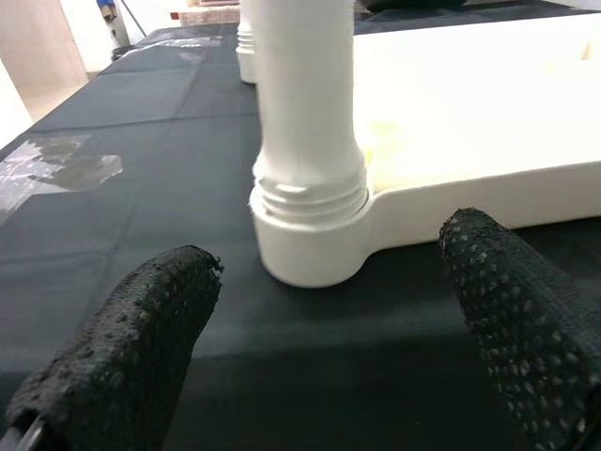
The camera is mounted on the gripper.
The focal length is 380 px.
<question>Does pixel (270, 249) appear closer to the camera than pixel (265, 48) in this picture?</question>
<answer>No</answer>
<question>Looking at this photo, what's the depth of pixel (146, 212), in cm? Round it.</question>
<answer>23 centimeters</answer>
<question>Given pixel (204, 300) and pixel (18, 151), return the one closer to the camera.</question>
<answer>Pixel (204, 300)</answer>
<question>Seen from the camera, which is farther off, pixel (43, 155) or pixel (499, 364)?</question>
<answer>Pixel (43, 155)</answer>
<question>How far apart are pixel (499, 364) and pixel (43, 155) in real space, point to point, in cm? Round it.</question>
<answer>36 centimeters</answer>
